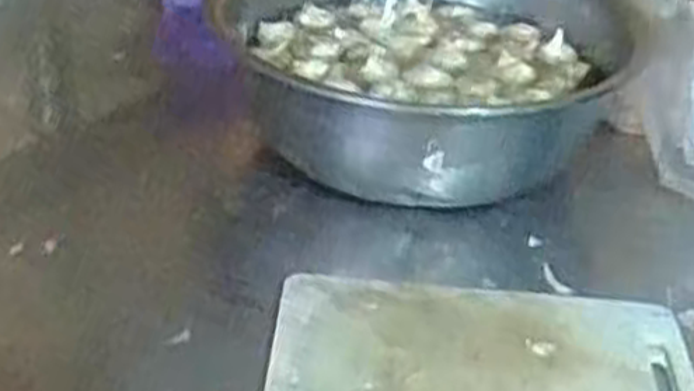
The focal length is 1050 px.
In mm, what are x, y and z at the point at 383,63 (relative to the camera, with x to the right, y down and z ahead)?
(39, -138, 1103)

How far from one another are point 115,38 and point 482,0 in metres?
0.450

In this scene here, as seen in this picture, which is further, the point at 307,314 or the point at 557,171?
the point at 557,171

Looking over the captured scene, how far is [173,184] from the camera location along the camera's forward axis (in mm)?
1051

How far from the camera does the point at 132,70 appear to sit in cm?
128.1

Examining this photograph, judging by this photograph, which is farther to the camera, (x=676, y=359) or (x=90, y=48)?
(x=90, y=48)

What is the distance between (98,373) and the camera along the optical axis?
2.697ft

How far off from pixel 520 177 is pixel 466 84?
113mm

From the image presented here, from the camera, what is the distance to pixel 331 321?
859 mm

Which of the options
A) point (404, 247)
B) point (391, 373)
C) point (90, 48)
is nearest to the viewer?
point (391, 373)

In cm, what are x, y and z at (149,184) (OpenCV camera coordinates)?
(-19.8, -1.1, 106.6)

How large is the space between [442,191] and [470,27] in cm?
29.8

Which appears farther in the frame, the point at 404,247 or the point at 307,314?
the point at 404,247

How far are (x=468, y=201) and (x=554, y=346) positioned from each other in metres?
0.207

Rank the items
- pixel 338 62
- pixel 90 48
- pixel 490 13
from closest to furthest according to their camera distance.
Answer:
pixel 338 62
pixel 490 13
pixel 90 48

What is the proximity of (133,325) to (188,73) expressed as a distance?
1.342 ft

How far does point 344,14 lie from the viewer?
1.183 metres

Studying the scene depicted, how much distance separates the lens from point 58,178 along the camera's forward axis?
1.086 meters

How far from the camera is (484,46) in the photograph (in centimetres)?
114.7

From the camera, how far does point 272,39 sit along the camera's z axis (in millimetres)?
1140

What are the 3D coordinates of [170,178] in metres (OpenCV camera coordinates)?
(-0.175, -0.017, 1.053)

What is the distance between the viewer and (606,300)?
91.1 cm

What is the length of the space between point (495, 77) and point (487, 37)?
95 mm
